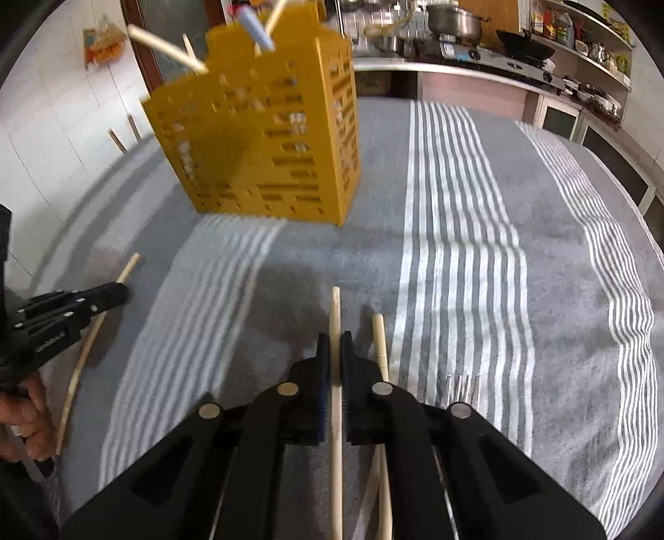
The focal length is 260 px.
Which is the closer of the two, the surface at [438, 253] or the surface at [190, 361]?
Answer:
the surface at [190, 361]
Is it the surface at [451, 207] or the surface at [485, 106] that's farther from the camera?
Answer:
the surface at [485, 106]
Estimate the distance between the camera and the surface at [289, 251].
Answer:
7.1 in
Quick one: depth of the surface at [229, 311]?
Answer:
6.3 in
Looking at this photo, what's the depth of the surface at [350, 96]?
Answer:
5.9 in
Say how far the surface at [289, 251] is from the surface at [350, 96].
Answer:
4.8 in
